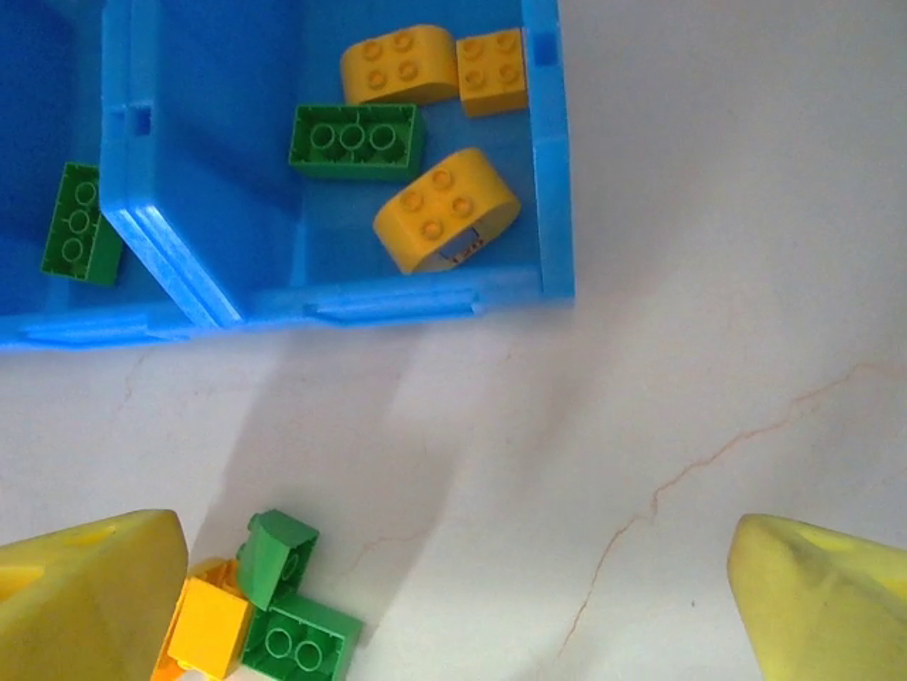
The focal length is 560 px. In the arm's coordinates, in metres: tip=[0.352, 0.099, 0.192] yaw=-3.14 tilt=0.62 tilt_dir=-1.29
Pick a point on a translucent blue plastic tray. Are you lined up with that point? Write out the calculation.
Translucent blue plastic tray: pixel (553, 170)
Going straight down, the gripper lands at: (527, 458)
Gap right in the picture ≈ 0.016 m
Gap up in the picture ≈ 0.094 m
Picture right, in the arm's axes = (cos(yaw), sin(yaw)) = (cos(-3.14), sin(-3.14)) = (-1.000, -0.002)
Picture up, in the arm's axes = (-sin(yaw), cos(yaw)) = (0.002, -1.000)
Move = gap right × picture right + gap up × picture up = 0.016 × (-1.000, -0.002) + 0.094 × (0.002, -1.000) = (-0.016, -0.094) m
Goal = tip + move = (0.352, 0.099) + (-0.016, -0.094) = (0.336, 0.005) m
Distance to move = √((-0.016)² + (-0.094)²) = 0.095 m
Lined up (within 0.02 m)? 0.095 ≥ 0.02, so no
